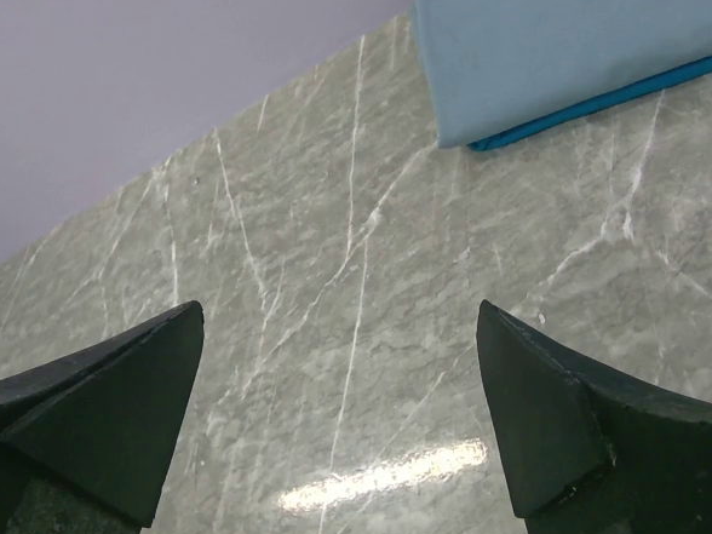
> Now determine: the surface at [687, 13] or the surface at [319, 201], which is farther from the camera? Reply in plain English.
The surface at [319, 201], it's more distant.
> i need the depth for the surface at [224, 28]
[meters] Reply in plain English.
The surface at [224, 28] sits about 0.556 metres away.
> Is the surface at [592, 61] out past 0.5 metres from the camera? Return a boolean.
False
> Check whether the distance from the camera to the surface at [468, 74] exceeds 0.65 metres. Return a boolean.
False
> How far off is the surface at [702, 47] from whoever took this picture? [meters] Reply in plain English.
About 0.334 metres.
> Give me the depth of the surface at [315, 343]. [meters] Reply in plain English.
The camera is 0.437 metres from the surface at [315, 343].
